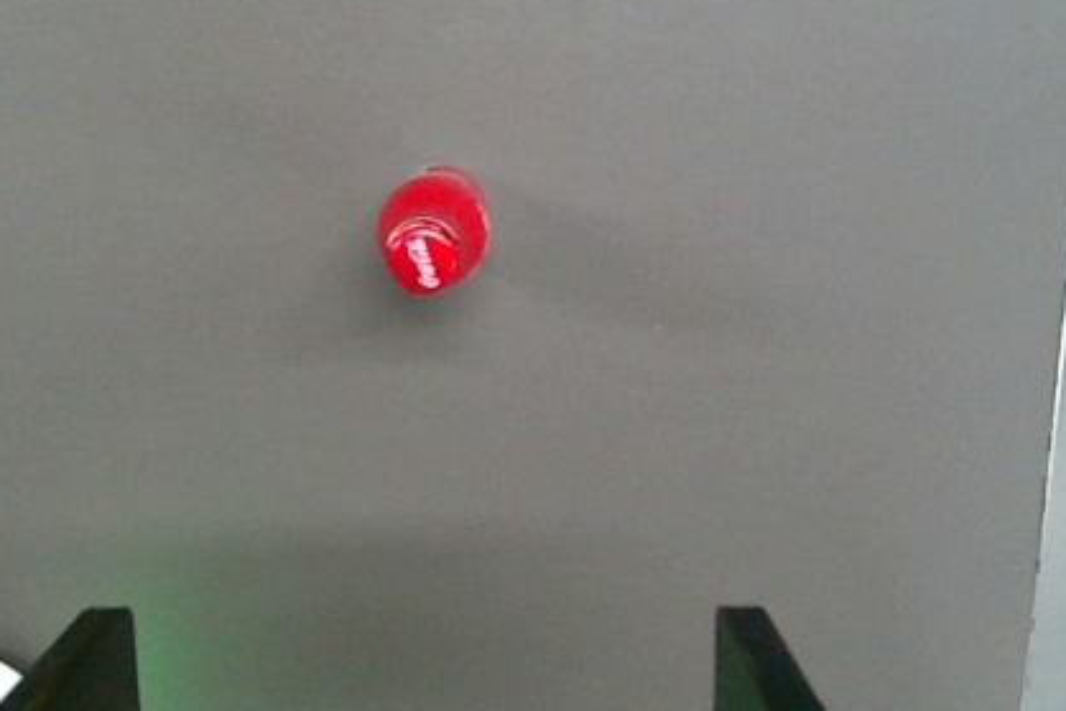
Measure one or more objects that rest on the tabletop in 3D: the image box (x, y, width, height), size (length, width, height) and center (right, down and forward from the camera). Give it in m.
- red bottle: [377, 166, 113, 130], [0.047, 0.045, 0.148], [-0.046, -0.066, 0.474] m

